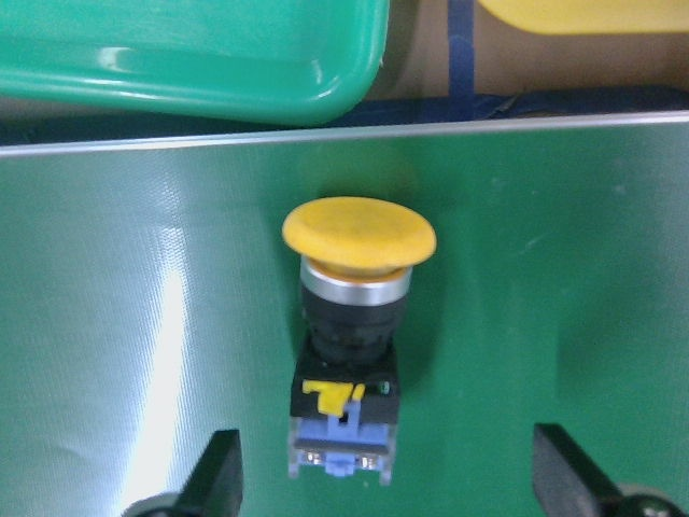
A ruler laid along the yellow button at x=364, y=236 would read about 42 millimeters.
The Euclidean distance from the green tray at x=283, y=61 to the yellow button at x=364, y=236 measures 98 millimeters.
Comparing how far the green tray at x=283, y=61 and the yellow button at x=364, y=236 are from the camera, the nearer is the yellow button.
